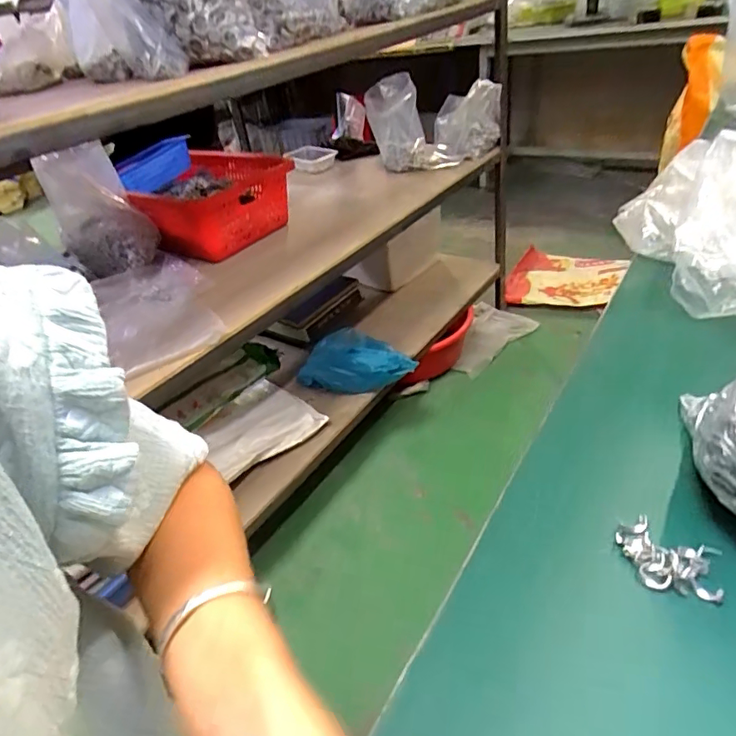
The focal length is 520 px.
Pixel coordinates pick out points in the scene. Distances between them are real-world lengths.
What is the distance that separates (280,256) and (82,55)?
0.501 m

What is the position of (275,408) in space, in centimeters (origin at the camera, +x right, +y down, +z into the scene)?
(-22.7, 9.9, 124.9)

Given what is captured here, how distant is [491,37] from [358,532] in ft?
6.174

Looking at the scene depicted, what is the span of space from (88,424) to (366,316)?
1.411 meters

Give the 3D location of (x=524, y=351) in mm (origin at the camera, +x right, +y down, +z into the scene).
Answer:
(484, -50, 1609)

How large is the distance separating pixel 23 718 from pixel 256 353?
105.4 cm

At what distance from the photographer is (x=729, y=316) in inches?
19.19

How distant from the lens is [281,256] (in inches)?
44.30

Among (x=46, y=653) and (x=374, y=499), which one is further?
(x=374, y=499)

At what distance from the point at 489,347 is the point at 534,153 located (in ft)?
4.901

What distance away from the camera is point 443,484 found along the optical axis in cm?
134.3

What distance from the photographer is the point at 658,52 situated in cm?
171.2

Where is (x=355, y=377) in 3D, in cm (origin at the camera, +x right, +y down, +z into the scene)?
(-3.3, 2.4, 125.4)

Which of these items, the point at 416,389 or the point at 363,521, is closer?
the point at 363,521

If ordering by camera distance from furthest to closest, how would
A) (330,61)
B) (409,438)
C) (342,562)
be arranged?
(409,438)
(342,562)
(330,61)

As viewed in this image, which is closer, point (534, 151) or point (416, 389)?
point (416, 389)

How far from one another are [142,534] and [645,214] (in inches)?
23.21

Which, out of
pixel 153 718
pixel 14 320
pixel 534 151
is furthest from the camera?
pixel 534 151

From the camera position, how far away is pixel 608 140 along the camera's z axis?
2379 millimetres

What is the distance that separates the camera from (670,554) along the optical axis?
1.043 ft

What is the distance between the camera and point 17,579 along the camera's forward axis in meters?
0.190

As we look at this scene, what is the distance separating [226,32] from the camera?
2.687 feet

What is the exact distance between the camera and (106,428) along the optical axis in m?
0.220
